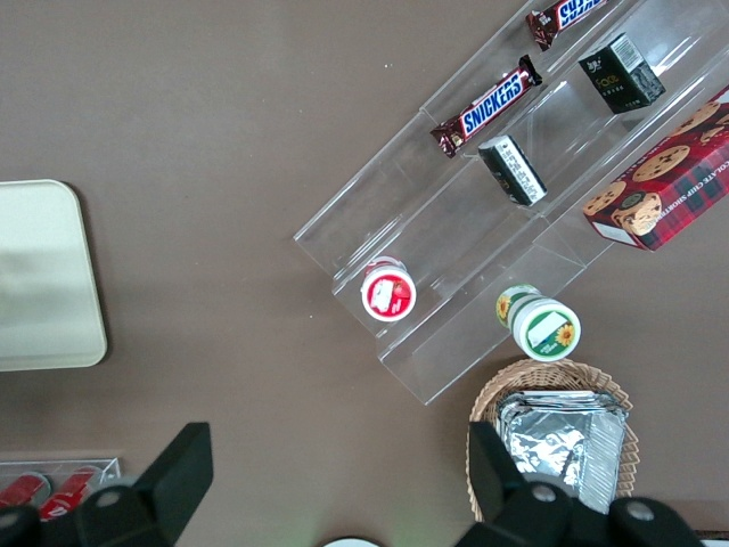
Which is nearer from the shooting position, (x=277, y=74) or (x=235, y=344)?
(x=277, y=74)

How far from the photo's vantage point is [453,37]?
54.5 cm

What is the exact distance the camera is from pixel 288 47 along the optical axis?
545mm

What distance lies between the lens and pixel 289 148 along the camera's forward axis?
0.57m

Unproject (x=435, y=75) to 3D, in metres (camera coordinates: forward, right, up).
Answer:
(0.554, 0.078, 0.238)

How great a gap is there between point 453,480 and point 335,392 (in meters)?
0.23

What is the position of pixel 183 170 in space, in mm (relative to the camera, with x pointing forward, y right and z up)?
(577, -238, 127)

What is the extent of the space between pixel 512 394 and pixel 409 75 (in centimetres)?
43.5

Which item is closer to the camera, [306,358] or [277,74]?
[277,74]

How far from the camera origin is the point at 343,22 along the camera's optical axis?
539 millimetres

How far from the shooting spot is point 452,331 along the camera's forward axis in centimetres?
54.7

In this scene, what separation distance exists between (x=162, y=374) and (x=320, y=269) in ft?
0.90

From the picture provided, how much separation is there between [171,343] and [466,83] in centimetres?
52.1

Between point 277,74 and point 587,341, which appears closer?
point 277,74

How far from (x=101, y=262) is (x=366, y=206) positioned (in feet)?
1.18

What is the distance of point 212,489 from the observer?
0.68m

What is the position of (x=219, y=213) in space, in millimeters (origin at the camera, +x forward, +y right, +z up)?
(591, -199, 74)

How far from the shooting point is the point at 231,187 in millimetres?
583

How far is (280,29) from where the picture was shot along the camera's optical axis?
21.29 inches

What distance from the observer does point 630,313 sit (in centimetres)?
62.8

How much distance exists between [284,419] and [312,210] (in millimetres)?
309
